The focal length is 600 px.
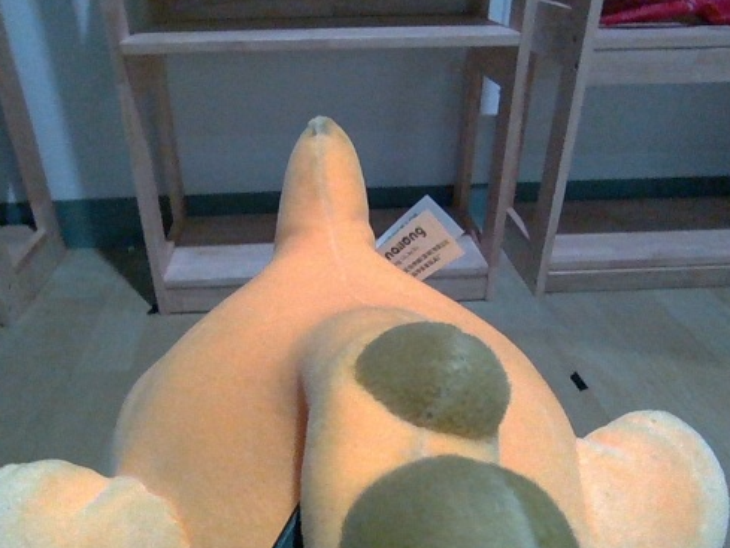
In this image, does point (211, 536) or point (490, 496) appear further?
point (211, 536)

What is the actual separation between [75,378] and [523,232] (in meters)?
0.83

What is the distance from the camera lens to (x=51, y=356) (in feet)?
3.12

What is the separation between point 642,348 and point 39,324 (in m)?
1.03

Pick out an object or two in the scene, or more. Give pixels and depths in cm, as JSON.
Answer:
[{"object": "plush toy", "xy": [353, 436], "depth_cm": 7.4}]

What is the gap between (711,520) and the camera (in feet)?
0.49

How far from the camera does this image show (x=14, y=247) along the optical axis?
1105 mm

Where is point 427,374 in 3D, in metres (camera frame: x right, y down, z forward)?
(0.008, 0.013, 0.076)

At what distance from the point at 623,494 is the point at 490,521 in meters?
0.11

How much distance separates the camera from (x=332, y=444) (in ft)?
0.24

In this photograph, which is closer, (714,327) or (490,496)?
(490,496)

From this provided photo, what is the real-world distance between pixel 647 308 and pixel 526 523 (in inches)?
44.79

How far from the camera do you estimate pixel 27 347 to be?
97.0cm

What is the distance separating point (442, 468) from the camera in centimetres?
6.6

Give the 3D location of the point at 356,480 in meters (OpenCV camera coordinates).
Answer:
(-0.001, 0.024, 0.069)

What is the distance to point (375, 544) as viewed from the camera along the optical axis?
0.198 feet

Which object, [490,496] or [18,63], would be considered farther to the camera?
[18,63]

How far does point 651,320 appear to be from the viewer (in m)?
1.05
